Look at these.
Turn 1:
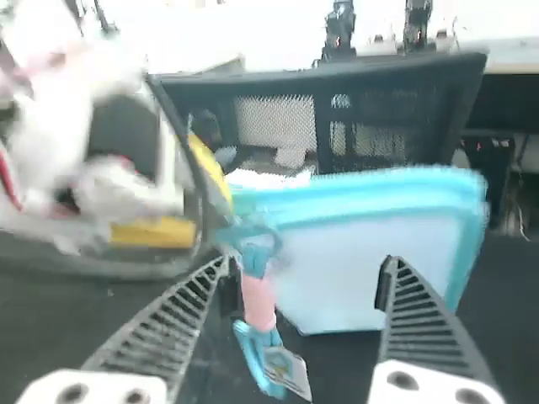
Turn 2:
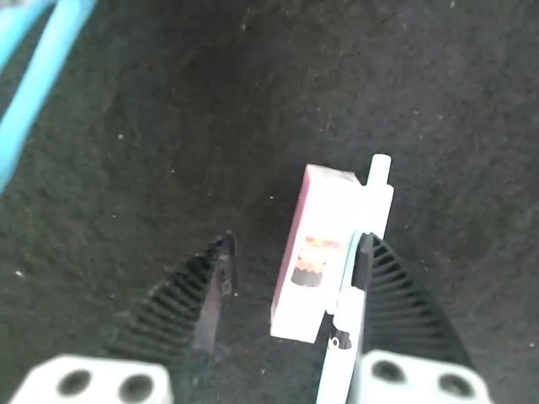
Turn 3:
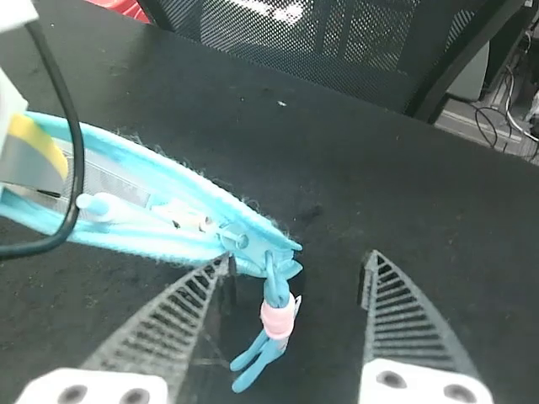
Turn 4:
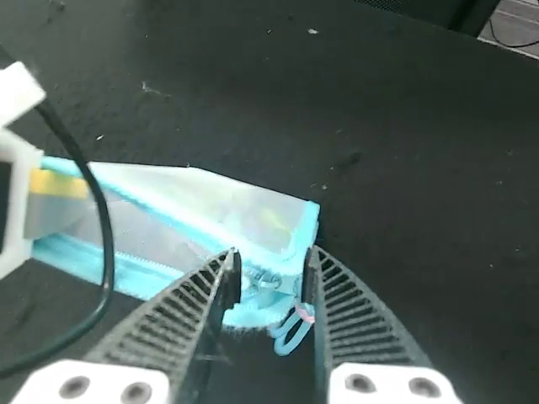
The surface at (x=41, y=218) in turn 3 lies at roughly 0.167 m from the camera.
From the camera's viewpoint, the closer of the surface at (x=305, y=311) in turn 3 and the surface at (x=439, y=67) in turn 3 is the surface at (x=305, y=311) in turn 3.
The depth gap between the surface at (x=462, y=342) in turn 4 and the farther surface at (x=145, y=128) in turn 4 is 0.084 m.
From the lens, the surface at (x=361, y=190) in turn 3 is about 0.340 m away.
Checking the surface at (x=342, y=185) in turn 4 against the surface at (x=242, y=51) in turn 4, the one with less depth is the surface at (x=342, y=185) in turn 4.
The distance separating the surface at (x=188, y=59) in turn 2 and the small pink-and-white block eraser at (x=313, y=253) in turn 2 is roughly 0.071 m.
